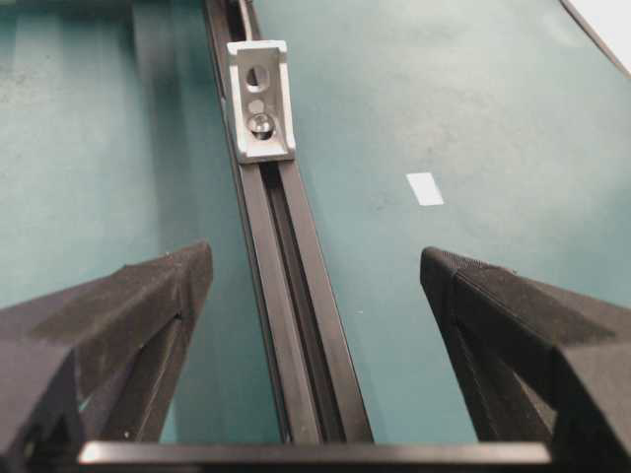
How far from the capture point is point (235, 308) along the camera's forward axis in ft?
0.677

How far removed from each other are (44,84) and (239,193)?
12.1cm

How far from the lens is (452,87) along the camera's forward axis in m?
0.299

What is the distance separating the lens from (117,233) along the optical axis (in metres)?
0.222

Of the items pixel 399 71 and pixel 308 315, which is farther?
pixel 399 71

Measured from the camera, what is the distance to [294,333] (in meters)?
0.164

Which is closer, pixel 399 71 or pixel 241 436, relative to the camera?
pixel 241 436

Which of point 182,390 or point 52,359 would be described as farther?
point 182,390

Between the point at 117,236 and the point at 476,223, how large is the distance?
0.442ft

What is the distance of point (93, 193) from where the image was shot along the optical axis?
233 mm

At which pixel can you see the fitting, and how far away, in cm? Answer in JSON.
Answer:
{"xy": [259, 98], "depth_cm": 21.0}

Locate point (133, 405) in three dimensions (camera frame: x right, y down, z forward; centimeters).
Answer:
(-3.3, 3.4, 12.2)

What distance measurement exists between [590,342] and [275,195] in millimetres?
122

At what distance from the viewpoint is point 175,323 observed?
0.450 feet

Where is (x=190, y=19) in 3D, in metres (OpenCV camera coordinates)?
(-0.057, -0.106, 0.311)

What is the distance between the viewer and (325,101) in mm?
283

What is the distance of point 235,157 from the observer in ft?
0.696

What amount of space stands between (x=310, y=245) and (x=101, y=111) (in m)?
0.130
